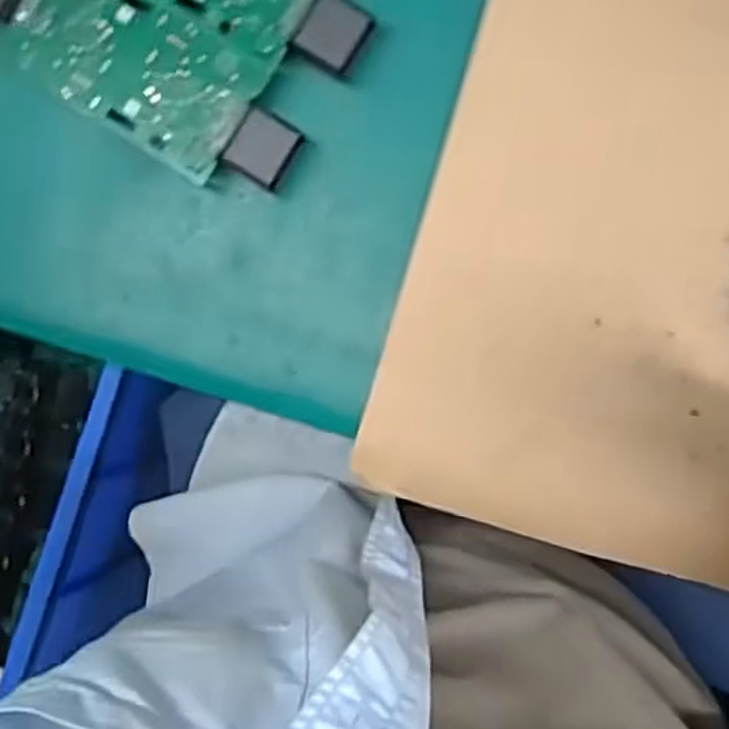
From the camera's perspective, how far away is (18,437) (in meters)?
0.980

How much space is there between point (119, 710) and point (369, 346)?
209 mm

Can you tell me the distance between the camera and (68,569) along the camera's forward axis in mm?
868

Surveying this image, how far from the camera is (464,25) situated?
41.1 centimetres

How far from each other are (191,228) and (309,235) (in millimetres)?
59

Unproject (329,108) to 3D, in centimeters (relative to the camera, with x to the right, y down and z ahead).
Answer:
(-1.6, -11.8, 41.6)

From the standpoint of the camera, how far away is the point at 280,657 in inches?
12.59

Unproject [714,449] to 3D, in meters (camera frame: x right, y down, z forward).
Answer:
(0.162, 0.040, 0.403)

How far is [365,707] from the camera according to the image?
273 mm

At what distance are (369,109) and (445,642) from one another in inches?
9.64

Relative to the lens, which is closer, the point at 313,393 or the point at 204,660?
the point at 204,660

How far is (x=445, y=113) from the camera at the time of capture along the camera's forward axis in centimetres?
41.3

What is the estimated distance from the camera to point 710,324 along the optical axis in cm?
39.9

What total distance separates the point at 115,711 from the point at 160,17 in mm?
305

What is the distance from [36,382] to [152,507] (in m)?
0.404

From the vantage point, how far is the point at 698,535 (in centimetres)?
41.1

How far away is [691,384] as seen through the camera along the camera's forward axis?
40.1 centimetres

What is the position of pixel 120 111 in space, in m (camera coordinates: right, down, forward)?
(-0.112, -0.116, 0.418)

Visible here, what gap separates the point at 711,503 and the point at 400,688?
0.194 meters

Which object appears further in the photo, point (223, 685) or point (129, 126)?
point (129, 126)

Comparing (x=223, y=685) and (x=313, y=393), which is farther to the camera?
(x=313, y=393)
